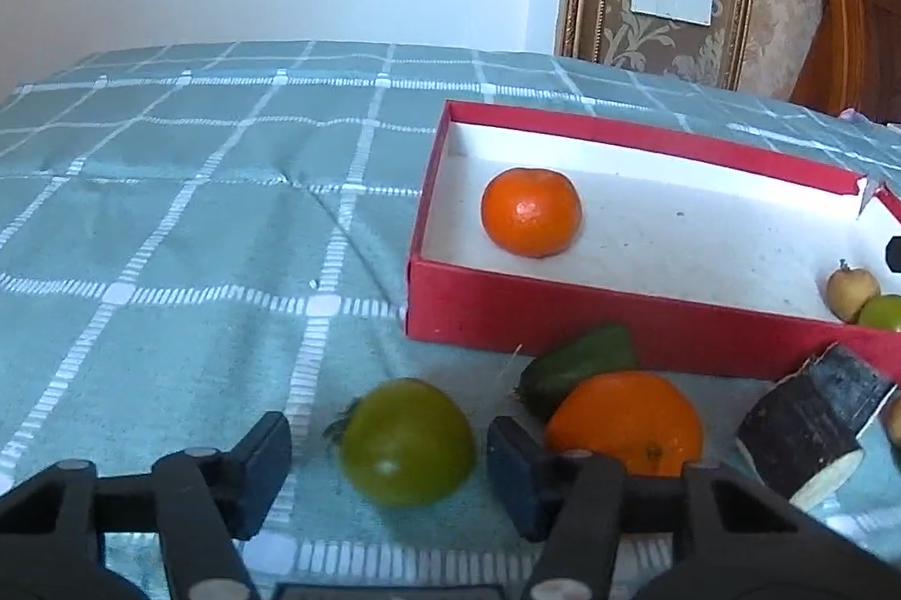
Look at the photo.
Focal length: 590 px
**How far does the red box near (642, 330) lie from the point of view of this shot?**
Approximately 18.7 centimeters.

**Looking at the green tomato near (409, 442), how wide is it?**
Maybe 3.3 centimeters.

